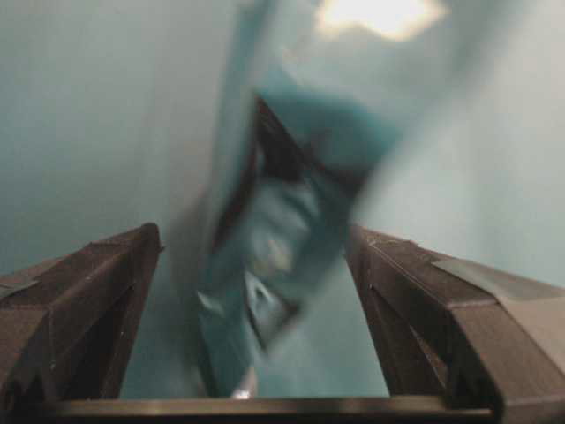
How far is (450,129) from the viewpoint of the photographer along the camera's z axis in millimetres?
224

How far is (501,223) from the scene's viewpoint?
0.690ft

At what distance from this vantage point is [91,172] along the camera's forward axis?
18.1 cm

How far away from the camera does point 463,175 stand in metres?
0.217

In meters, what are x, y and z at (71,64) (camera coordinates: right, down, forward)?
(-0.069, -0.049, 0.191)

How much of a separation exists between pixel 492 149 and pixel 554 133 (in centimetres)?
3.1

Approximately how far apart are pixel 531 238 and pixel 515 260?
1.1 centimetres

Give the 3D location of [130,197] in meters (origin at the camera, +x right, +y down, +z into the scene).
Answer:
(-0.046, -0.004, 0.182)

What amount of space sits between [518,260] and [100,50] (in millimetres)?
168

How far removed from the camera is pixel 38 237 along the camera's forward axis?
0.172m

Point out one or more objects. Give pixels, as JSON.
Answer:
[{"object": "bag", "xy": [274, 266]}]

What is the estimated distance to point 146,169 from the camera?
0.186m

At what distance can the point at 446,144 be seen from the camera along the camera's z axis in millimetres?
221

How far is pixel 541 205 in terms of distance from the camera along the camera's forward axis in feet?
0.704
